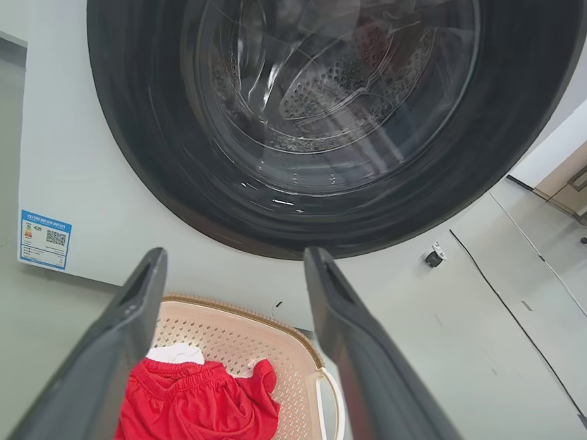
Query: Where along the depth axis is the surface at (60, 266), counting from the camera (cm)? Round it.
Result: 49
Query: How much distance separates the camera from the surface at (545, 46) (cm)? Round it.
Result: 37
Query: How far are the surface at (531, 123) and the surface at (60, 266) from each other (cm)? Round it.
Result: 66
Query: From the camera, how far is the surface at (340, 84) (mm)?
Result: 432
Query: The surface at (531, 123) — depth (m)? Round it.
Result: 0.42
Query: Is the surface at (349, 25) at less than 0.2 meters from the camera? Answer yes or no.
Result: no
